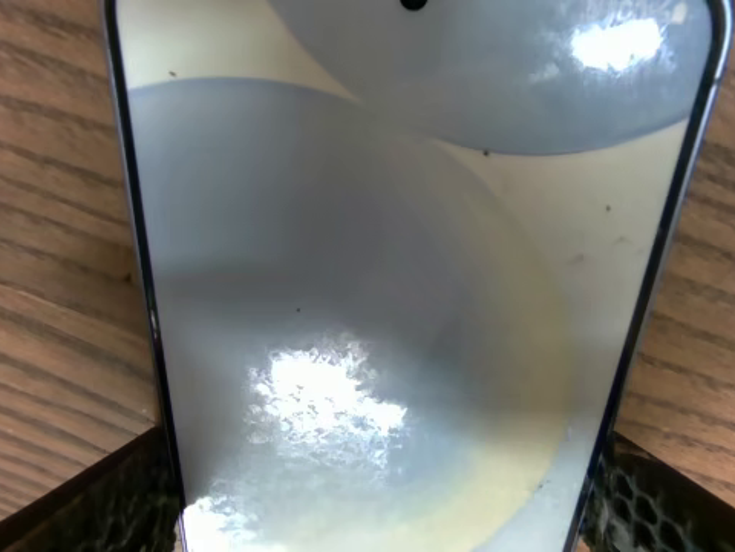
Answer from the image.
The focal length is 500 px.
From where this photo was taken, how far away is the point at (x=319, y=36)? I'd estimate 2.6 in.
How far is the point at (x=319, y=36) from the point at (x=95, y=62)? Roughly 1.3 in in a straight line.
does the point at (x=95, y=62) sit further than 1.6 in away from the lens Yes.
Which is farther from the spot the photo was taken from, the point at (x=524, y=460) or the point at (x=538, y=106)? The point at (x=524, y=460) is deeper.
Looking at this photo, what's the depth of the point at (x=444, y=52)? Looks like 2.6 in.
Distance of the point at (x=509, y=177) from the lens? Roughly 2.8 in.
